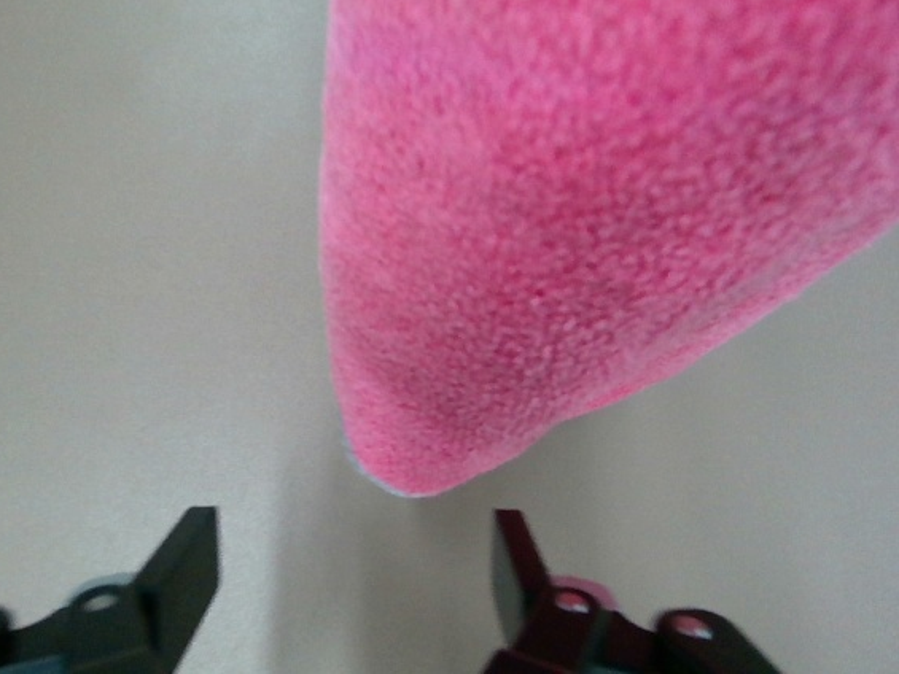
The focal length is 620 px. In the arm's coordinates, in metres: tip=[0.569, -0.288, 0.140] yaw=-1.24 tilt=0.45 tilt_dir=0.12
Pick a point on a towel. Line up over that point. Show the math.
Towel: pixel (610, 124)
Spot straight below the gripper: (345, 530)
Gap right in the picture ≈ 0.031 m
Gap up in the picture ≈ 0.052 m
Picture right, in the arm's axes = (cos(yaw), sin(yaw)) = (cos(-1.24), sin(-1.24)) = (0.325, -0.946)
Picture up, in the arm's axes = (-sin(yaw), cos(yaw)) = (0.946, 0.325)
Move = gap right × picture right + gap up × picture up = 0.031 × (0.325, -0.946) + 0.052 × (0.946, 0.325) = (0.059, -0.012) m
New position = tip + move = (0.569, -0.288) + (0.059, -0.012) = (0.628, -0.300) m
Distance to move = √(0.059² + (-0.012)²) = 0.060 m
Lined up to begin with (within 0.02 m)? 0.060 ≥ 0.02, so no
